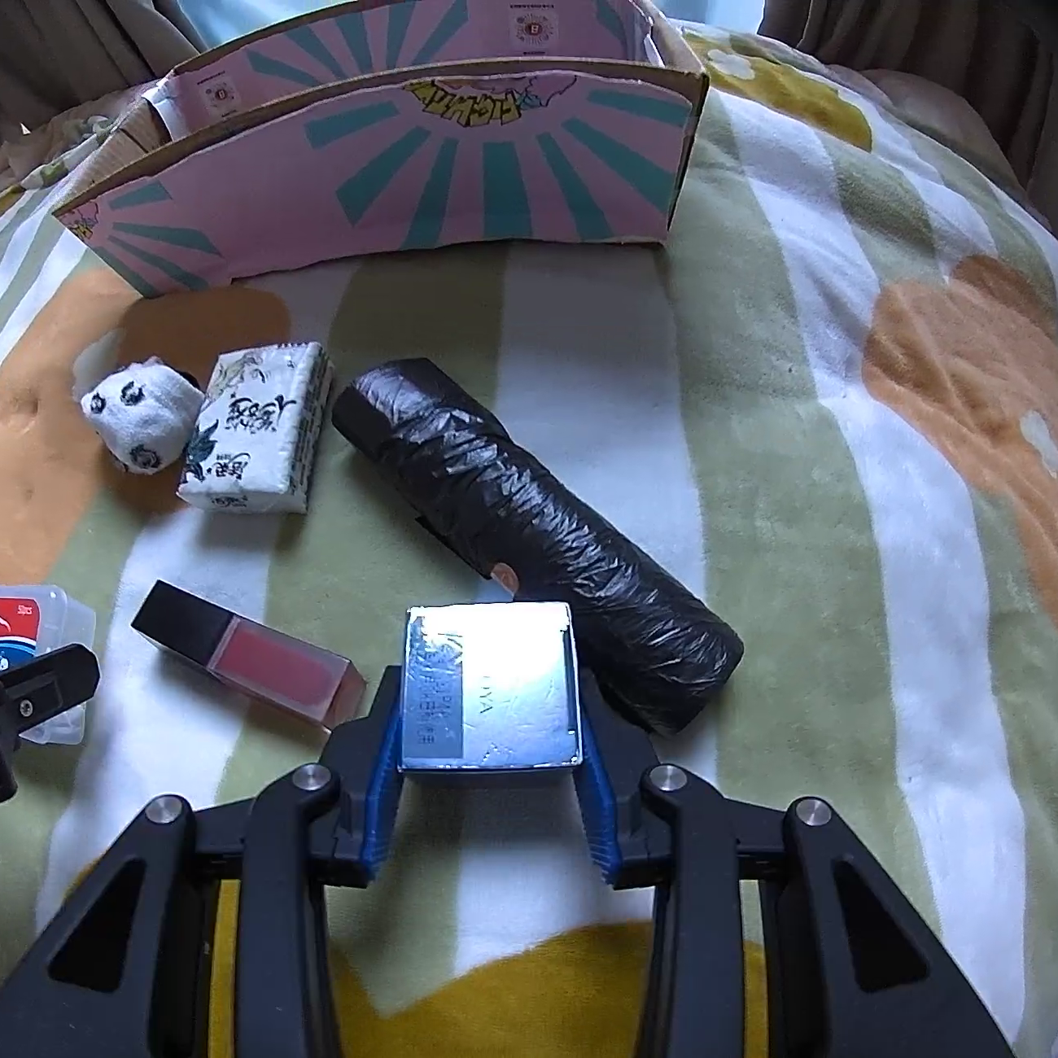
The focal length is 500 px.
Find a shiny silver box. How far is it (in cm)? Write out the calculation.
Pixel: (491, 688)
Opposite edges: (401, 691), (577, 685)
Apparent size = sqrt((577 - 401)**2 + (691 - 685)**2) = 176 px
Real size ~ 3.7 cm
Depth = focal length * real size / apparent size = 500 * 3.7 / 176 = 10.5 cm
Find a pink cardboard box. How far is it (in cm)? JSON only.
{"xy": [450, 179], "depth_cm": 16.2}
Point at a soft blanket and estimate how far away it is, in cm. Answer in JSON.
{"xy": [849, 269], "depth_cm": 17.9}
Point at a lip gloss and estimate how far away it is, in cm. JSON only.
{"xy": [256, 651], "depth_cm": 13.3}
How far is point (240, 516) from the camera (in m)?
0.167
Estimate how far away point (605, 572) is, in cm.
12.4
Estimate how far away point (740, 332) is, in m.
0.176
